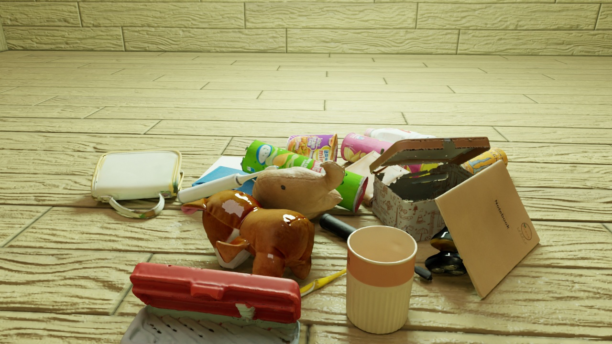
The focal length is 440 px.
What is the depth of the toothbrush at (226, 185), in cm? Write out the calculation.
Opposite edges: (176, 198), (277, 168)
Physical size across the view ≈ 18.8 cm
Apparent size = √((277 − 176)² + (198 − 168)²) = 105 px
Depth = focal length × physical size / apparent size = 440 × 18.8 / 105 = 78.8 cm
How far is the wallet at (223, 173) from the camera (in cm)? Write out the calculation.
Opposite edges: (192, 184), (252, 193)
Physical size across the view ≈ 12.0 cm
Apparent size = √((252 − 192)² + (193 − 184)²) = 61 px
Depth = focal length × physical size / apparent size = 440 × 12.0 / 61 = 86.6 cm
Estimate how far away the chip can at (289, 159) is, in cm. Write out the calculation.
Opposite edges: (246, 154), (363, 196)
Physical size across the view ≈ 23.6 cm
Apparent size = √((363 − 246)² + (196 − 154)²) = 124 px
Depth = focal length × physical size / apparent size = 440 × 23.6 / 124 = 83.7 cm
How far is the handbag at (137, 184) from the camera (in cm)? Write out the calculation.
Opposite edges: (91, 182), (182, 181)
Physical size across the view ≈ 17.7 cm
Apparent size = √((182 − 91)² + (182 − 181)²) = 91 px
Depth = focal length × physical size / apparent size = 440 × 17.7 / 91 = 85.6 cm
